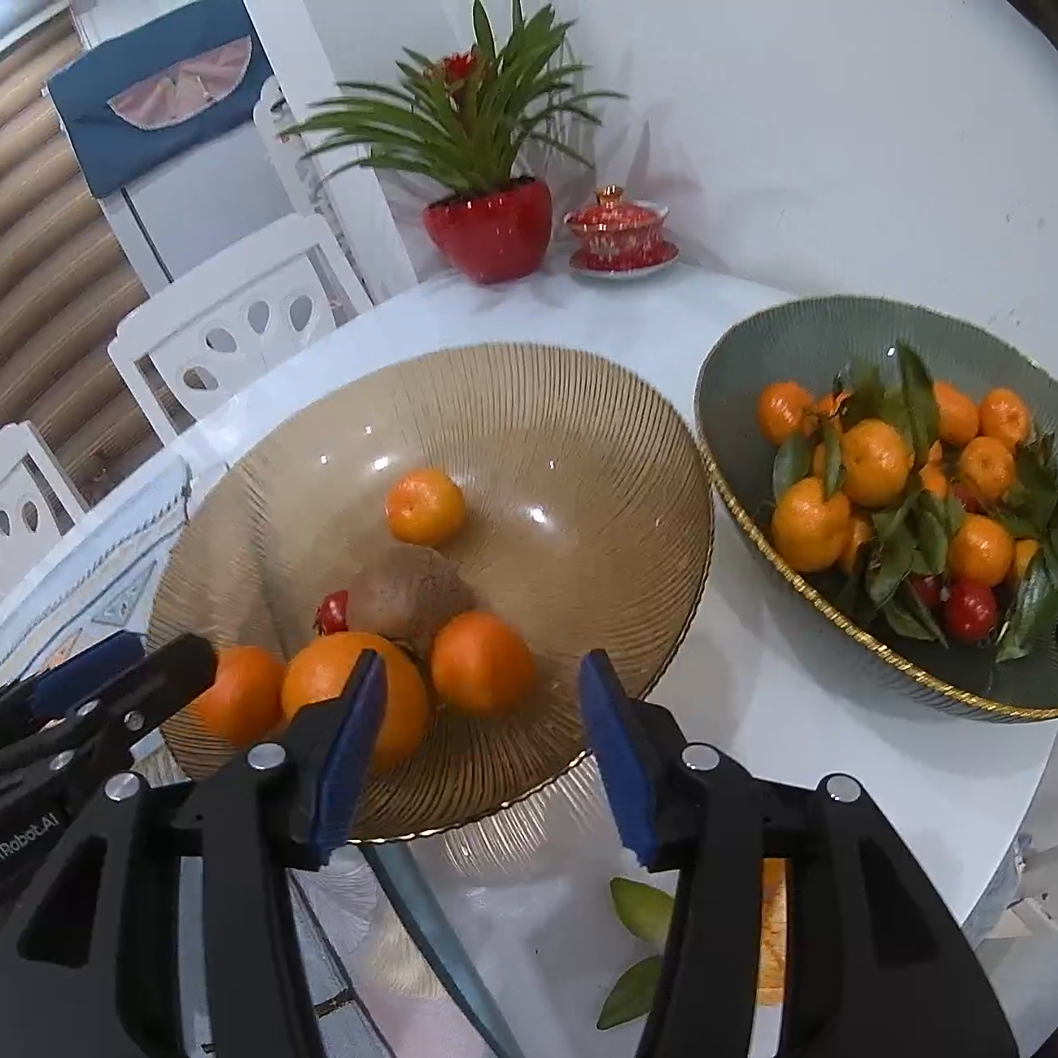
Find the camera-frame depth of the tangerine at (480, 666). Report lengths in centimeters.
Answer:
Looks like 18 centimeters.
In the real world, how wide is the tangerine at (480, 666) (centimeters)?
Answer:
4 centimeters, roughly.
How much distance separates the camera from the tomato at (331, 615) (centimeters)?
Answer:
Close to 24 centimeters.
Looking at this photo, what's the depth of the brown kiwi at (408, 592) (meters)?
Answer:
0.21 meters.
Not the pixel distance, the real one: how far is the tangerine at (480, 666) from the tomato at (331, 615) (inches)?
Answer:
Approximately 4 inches.
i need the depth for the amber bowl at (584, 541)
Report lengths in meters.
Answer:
That's 0.25 meters.
